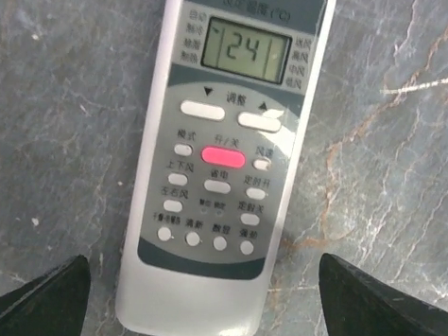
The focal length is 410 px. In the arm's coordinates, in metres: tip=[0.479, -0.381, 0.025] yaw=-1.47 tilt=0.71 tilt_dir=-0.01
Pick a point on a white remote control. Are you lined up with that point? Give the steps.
White remote control: at (244, 35)
Where the gripper would land if it went straight down: (202, 260)
Offset right in the picture ≈ 0.013 m
Offset up in the picture ≈ 0.076 m
Picture right, in the arm's axes = (cos(yaw), sin(yaw)) = (cos(-1.47), sin(-1.47)) = (0.101, -0.995)
Picture up, in the arm's axes = (-sin(yaw), cos(yaw)) = (0.995, 0.101)
Move = offset right × picture right + offset up × picture up = 0.013 × (0.101, -0.995) + 0.076 × (0.995, 0.101) = (0.077, -0.005) m
Goal = tip + move = (0.479, -0.381) + (0.077, -0.005) = (0.556, -0.386) m
Length of the move = √(0.077² + (-0.005)²) = 0.077 m
Lined up (within 0.02 m)? 0.077 ≥ 0.02, so no
